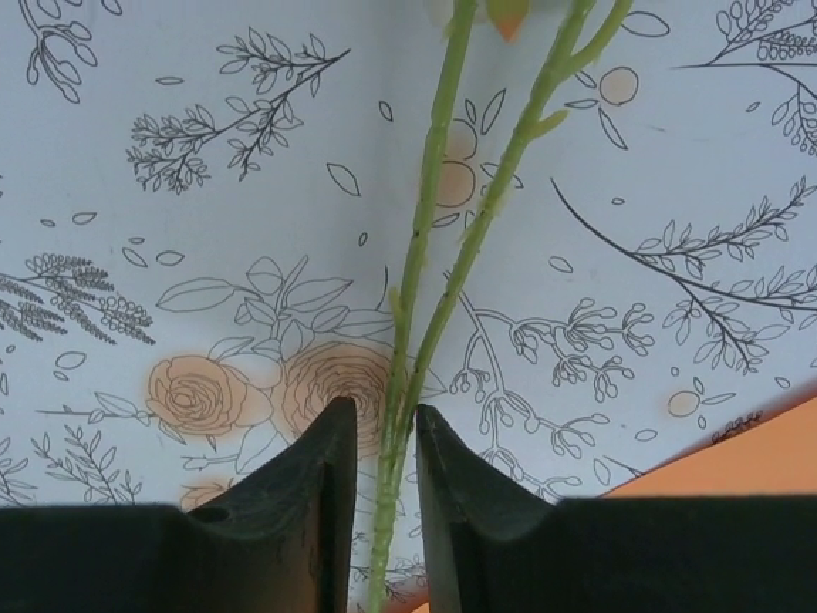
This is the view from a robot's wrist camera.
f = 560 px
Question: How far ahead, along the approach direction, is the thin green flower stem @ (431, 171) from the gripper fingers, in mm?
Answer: Something like 32 millimetres.

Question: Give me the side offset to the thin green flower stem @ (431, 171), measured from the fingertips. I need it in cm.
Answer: 1.0 centimetres right, more or less.

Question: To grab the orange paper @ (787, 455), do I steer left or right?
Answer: Should be right.

